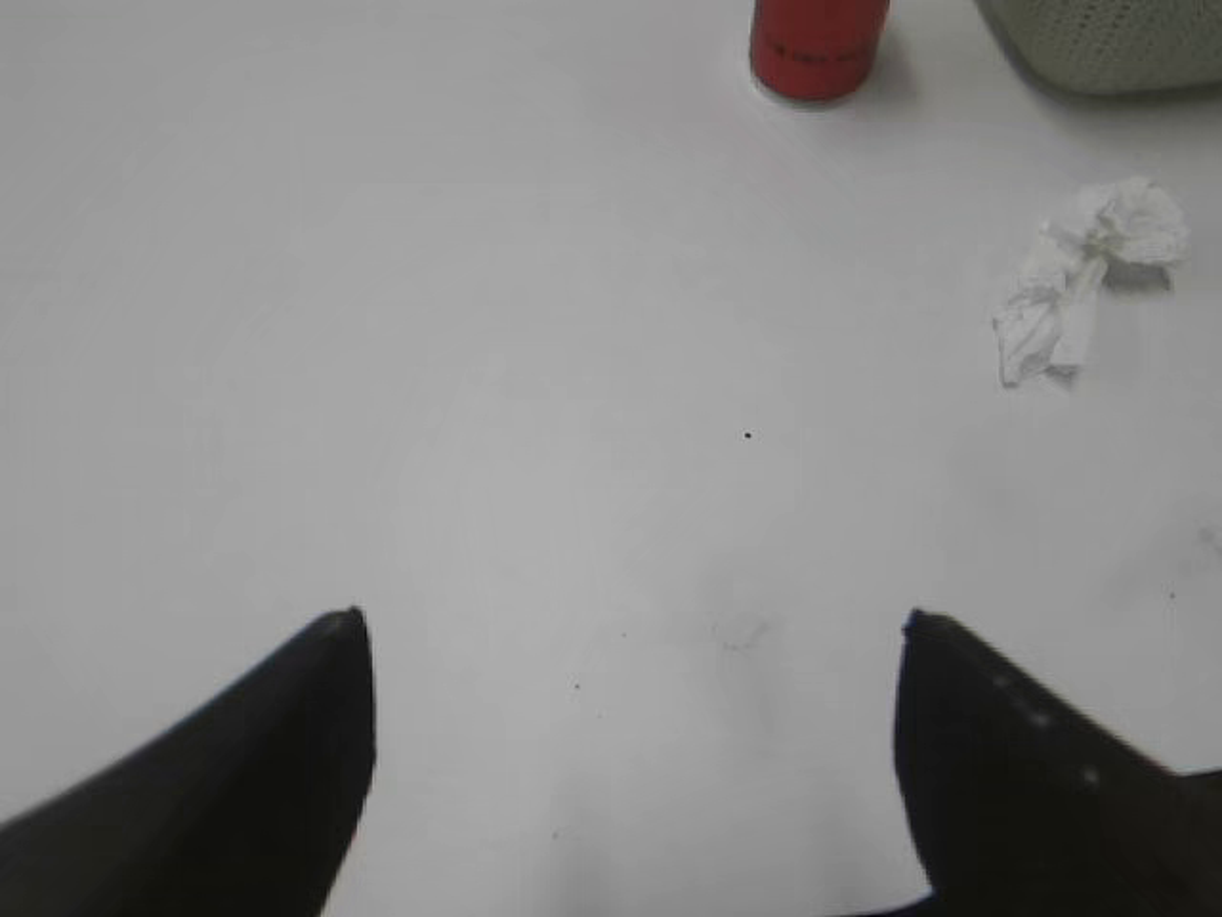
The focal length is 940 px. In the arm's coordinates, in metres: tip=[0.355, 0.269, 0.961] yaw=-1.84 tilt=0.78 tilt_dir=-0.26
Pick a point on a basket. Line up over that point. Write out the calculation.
Basket: pixel (1089, 46)
Going straight down, the gripper lands at: (625, 774)
Gap right in the picture ≈ 0.195 m
Gap up in the picture ≈ 0.290 m
Picture right, in the arm's axes = (cos(yaw), sin(yaw)) = (cos(-1.84), sin(-1.84)) = (-0.266, -0.964)
Picture up, in the arm's axes = (-sin(yaw), cos(yaw)) = (0.964, -0.266)
Move = gap right × picture right + gap up × picture up = 0.195 × (-0.266, -0.964) + 0.290 × (0.964, -0.266) = (0.228, -0.265) m
Goal = tip + move = (0.355, 0.269) + (0.228, -0.265) = (0.583, 0.004) m
Length of the move = √(0.228² + (-0.265)²) = 0.350 m
Already lined up (within 0.02 m)? 0.350 ≥ 0.02, so no
